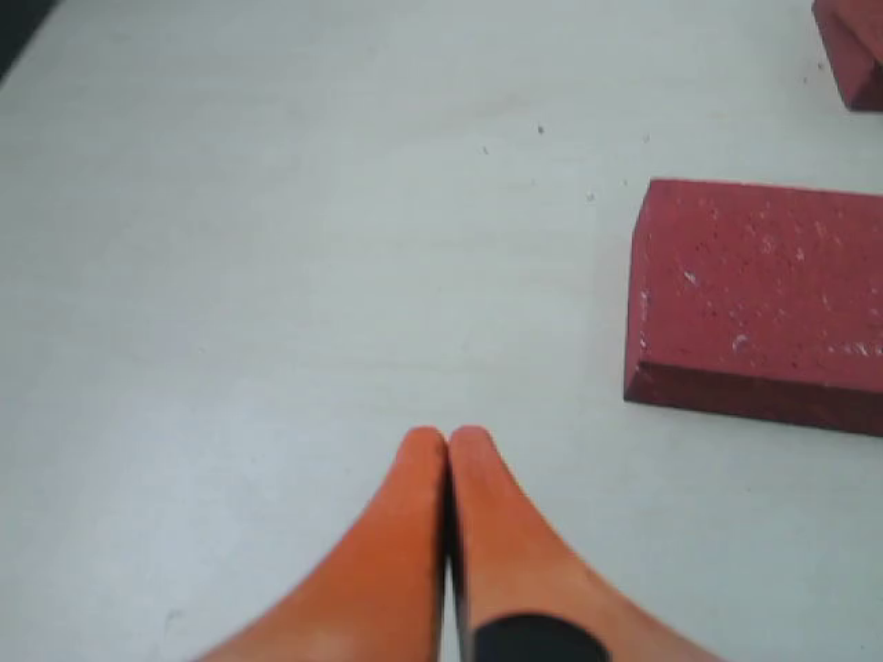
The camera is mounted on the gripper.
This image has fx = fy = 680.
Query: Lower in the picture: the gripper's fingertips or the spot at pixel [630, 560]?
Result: the spot at pixel [630, 560]
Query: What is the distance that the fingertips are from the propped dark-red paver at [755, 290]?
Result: 26.4 cm
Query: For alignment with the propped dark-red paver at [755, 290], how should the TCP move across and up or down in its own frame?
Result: right 15.2 cm, down 4.0 cm
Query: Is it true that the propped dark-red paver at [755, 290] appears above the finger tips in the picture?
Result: yes
